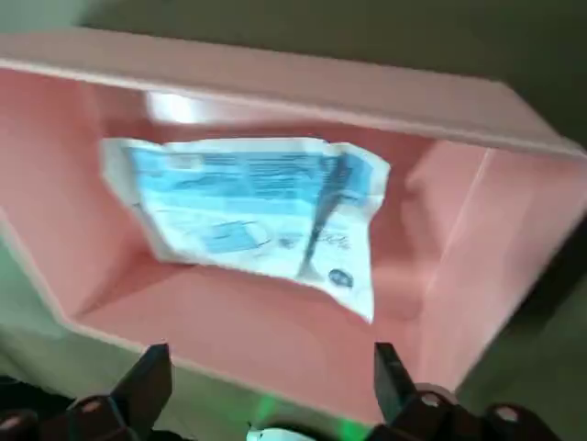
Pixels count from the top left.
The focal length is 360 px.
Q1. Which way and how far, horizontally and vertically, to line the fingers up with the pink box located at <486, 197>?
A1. Right 12.4 cm / up 6.3 cm

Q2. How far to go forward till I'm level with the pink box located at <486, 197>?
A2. 6.5 cm

